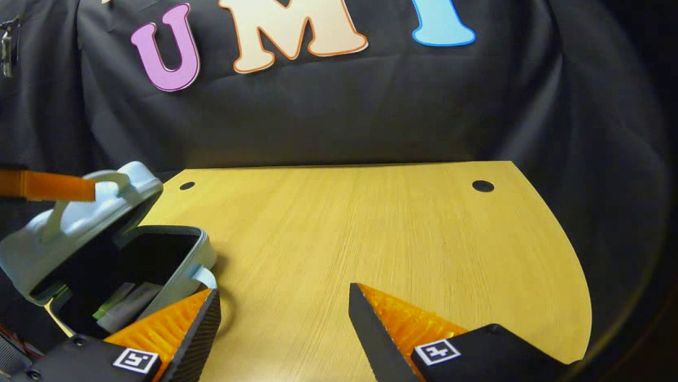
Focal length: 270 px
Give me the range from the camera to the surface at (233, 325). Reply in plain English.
From the lens, the surface at (233, 325) is about 0.312 m away.
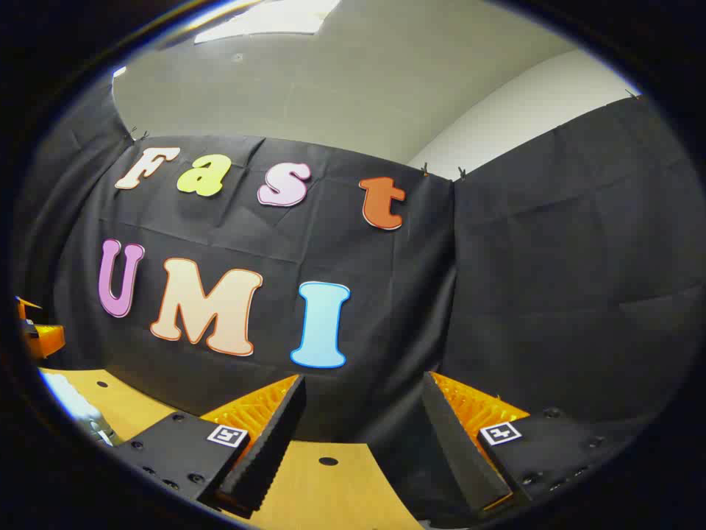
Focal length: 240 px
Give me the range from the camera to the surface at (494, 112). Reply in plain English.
From the lens, the surface at (494, 112) is about 0.982 m away.
